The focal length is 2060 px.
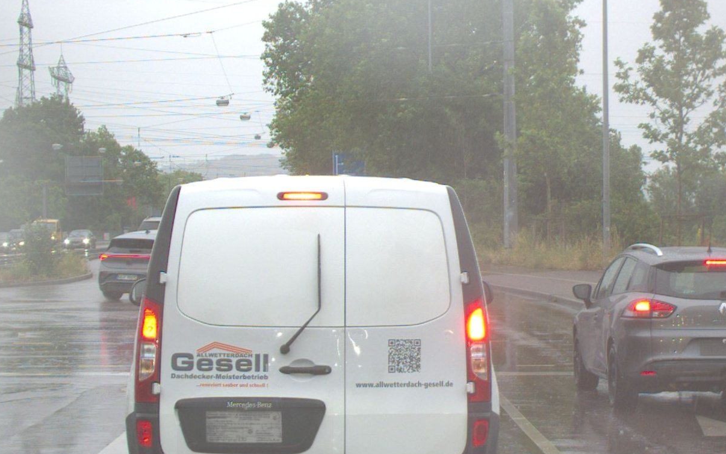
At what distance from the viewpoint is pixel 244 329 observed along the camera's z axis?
9.40m

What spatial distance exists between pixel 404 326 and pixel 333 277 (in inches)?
15.5

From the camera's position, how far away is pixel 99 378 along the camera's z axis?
369 inches

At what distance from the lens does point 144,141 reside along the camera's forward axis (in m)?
9.41

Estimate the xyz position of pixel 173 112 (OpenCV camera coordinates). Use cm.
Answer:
(-86, -52, 937)

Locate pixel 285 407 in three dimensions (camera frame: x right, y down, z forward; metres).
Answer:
(-0.35, 0.82, 9.40)

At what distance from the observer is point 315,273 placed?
9.37m

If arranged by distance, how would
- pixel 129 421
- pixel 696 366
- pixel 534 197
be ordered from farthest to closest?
pixel 534 197, pixel 696 366, pixel 129 421

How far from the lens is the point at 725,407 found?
57.3 ft

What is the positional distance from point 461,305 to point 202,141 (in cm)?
139

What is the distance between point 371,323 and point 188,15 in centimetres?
161

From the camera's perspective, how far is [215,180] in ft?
31.0

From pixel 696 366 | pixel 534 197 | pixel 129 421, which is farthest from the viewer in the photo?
pixel 534 197

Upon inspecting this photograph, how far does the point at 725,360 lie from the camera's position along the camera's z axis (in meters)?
17.3

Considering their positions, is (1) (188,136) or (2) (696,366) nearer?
(1) (188,136)

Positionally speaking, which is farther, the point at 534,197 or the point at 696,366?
the point at 534,197

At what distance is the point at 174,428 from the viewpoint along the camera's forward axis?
30.8 ft

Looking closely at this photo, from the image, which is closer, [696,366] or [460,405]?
[460,405]

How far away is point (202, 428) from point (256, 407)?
10.5 inches

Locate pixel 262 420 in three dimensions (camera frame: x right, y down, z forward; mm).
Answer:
(-458, 874, 9380)

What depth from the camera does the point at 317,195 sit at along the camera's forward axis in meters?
9.47

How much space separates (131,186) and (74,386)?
942 millimetres

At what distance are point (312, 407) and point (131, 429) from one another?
2.70 feet
